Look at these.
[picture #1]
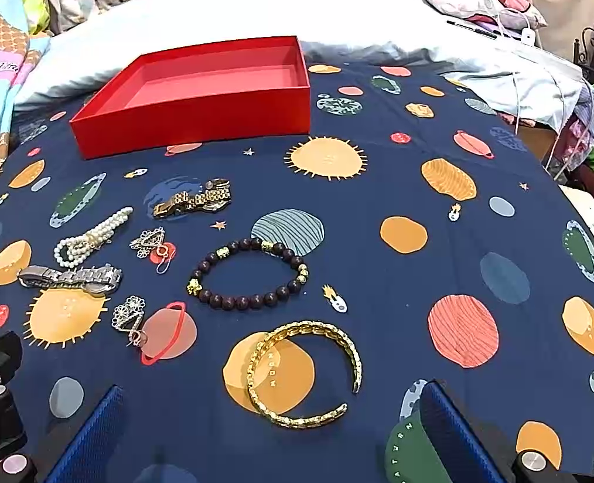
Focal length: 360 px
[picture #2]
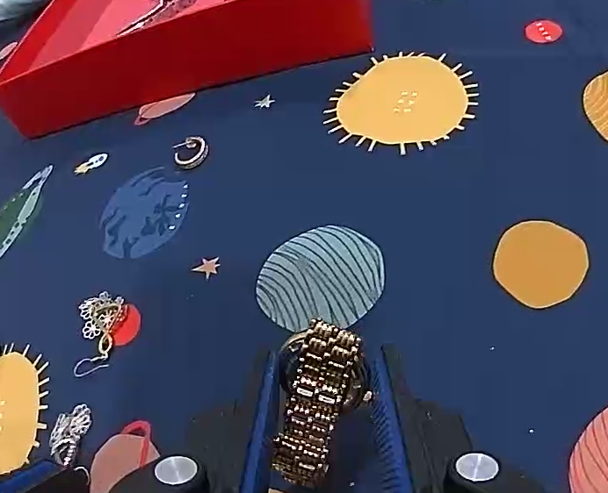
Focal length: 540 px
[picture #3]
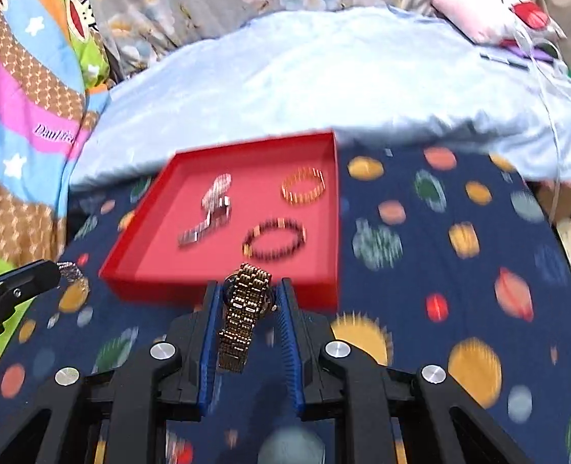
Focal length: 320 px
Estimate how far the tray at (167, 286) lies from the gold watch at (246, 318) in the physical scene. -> Around 177 mm, point to point.
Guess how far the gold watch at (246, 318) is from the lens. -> I'd say 127 mm.
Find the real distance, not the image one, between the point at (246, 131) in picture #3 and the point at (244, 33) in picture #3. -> Straight line: 747 mm.
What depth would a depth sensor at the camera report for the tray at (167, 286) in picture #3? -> Approximately 277 mm.
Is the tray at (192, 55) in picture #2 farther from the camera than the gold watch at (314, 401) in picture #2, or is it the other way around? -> The tray is further.
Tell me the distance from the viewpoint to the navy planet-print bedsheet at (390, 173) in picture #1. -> It's about 299 mm away.
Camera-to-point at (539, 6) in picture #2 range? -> Roughly 258 mm.
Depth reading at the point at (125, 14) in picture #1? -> Maybe 871 mm.
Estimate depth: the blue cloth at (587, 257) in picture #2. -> Roughly 172 mm from the viewpoint.
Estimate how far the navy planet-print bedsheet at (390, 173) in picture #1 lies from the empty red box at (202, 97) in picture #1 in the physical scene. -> About 178 mm apart.
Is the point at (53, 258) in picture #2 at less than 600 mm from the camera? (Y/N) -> Y
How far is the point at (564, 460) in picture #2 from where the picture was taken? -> Roughly 138 mm from the viewpoint.
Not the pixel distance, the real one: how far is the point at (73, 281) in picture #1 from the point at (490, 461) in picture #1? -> About 253 mm apart.
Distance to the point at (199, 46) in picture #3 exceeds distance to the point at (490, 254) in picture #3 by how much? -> It's 706 mm deeper.
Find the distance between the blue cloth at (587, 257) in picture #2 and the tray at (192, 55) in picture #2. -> Looks like 217 mm.
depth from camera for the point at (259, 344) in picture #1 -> 182 mm.
